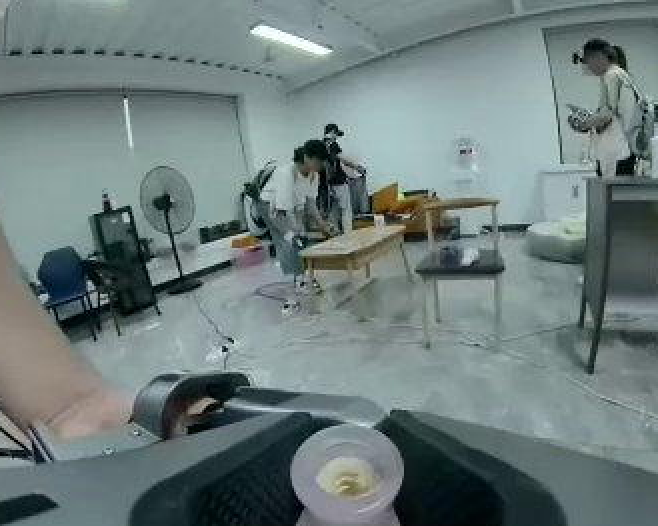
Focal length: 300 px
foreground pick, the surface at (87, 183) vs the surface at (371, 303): surface at (371, 303)
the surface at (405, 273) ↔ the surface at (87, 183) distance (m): 3.79
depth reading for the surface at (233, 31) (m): 3.12
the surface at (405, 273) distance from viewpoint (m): 2.71
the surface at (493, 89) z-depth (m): 3.29
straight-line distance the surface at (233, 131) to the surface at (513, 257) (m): 4.46
